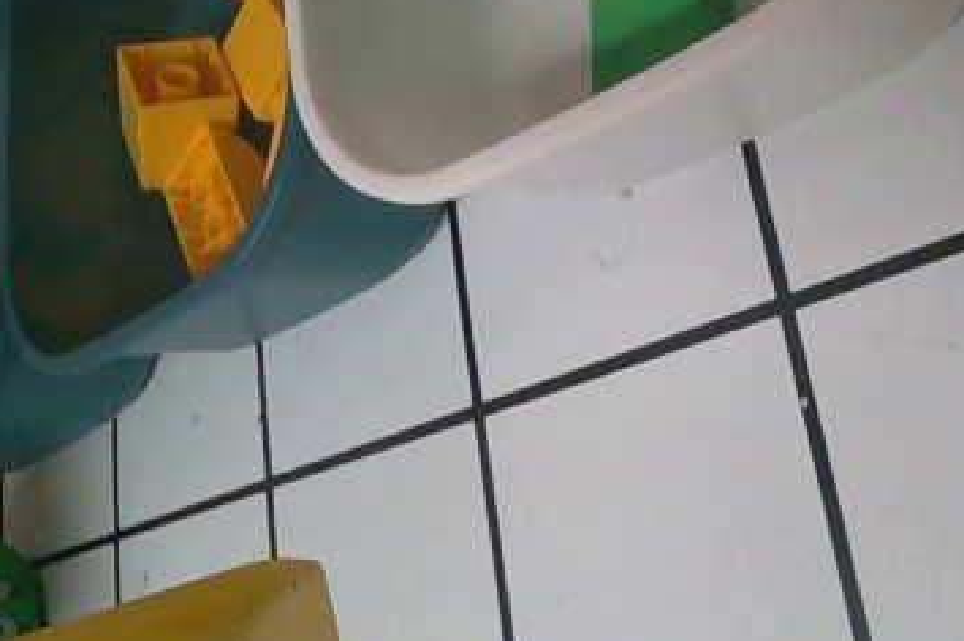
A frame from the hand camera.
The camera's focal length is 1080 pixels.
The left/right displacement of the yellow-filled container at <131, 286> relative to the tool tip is 176 mm to the left.
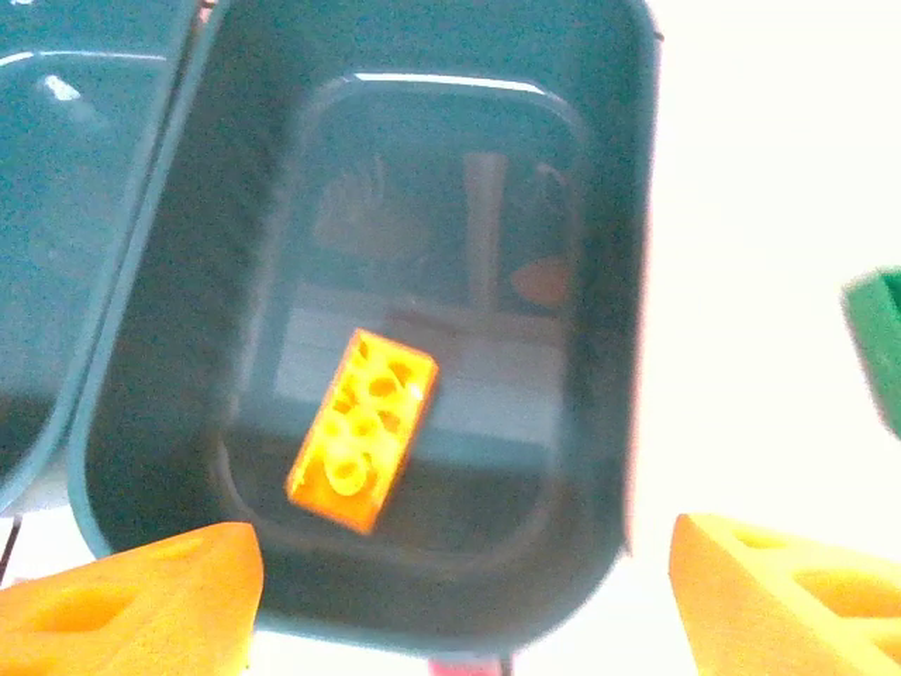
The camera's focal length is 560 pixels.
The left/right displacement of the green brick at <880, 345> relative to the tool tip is 157 mm to the right.
